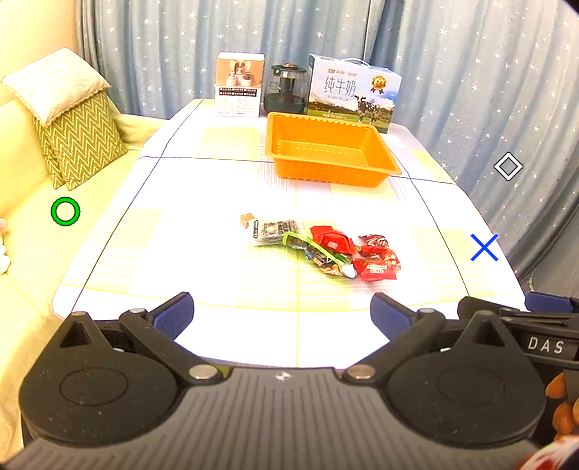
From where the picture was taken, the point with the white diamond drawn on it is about 90 cm away.
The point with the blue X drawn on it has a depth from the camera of 46 cm.
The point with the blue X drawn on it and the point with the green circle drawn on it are 138 cm apart.
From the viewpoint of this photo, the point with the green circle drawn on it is 84 cm away.
